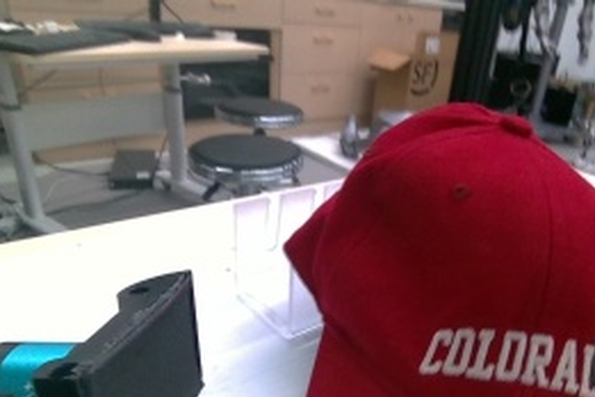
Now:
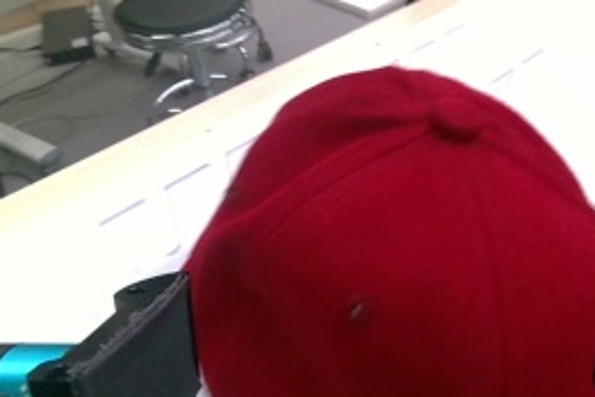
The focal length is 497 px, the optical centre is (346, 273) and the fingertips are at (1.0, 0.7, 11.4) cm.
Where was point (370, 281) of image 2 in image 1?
[469, 178]
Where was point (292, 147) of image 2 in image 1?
[407, 130]
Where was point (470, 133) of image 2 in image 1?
[526, 132]
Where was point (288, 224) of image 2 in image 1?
[414, 154]
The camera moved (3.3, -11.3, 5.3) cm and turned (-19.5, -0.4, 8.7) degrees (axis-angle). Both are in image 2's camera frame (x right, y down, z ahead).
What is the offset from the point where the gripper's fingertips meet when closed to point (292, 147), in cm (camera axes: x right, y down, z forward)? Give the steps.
Same point in image 1: (407, 130)
Lens distortion: small
With the camera's turn undone = (407, 130) rotated by (19.5, 0.4, -8.7) degrees = (381, -92)
Shift in y = -92 − 147 = -239 px
Pixels from centre = -92 − 273 = -365 px
Depth = (focal length × move down − pixels from centre × move ahead) ÷ shift = (497 × (-11.3) − (-365) × 5.3) ÷ (-239) = (-5616.1 − (-1934.5)) ÷ (-239) = -3681.6 ÷ (-239) = 15.4 cm
Right of the camera = (x − centre x) × depth ÷ focal length = (292 − 346) × 15.4 ÷ 497 = -1.7 cm
Down from the camera = (y − centre y) × depth ÷ focal length = (147 − 273) × 15.4 ÷ 497 = -3.9 cm
Offset = (right, down, depth) − fingertips = (-1.7, -3.9, 15.4) − (1.0, 0.7, 11.4) = (-2.7, -4.6, 4.0) cm
Between the fingers? no
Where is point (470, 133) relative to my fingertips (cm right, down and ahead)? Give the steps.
Same point in image 1: (526, 132)
Lens distortion: small
With the camera's turn undone = (526, 132) rotated by (19.5, 0.4, -8.7) degrees = (522, -113)
Shift in y = -113 − 133 = -246 px
Pixels from centre = -113 − 273 = -386 px
Depth = (focal length × move down − pixels from centre × move ahead) ÷ shift = (497 × (-11.3) − (-386) × 5.3) ÷ (-246) = (-5616.1 − (-2045.8)) ÷ (-246) = -3570.3 ÷ (-246) = 14.5 cm
Right of the camera = (x − centre x) × depth ÷ focal length = (470 − 346) × 14.5 ÷ 497 = 3.6 cm
Down from the camera = (y − centre y) × depth ÷ focal length = (133 − 273) × 14.5 ÷ 497 = -4.1 cm
Offset = (right, down, depth) − fingertips = (3.6, -4.1, 14.5) − (1.0, 0.7, 11.4) = (2.6, -4.8, 3.1) cm
Between the fingers? no
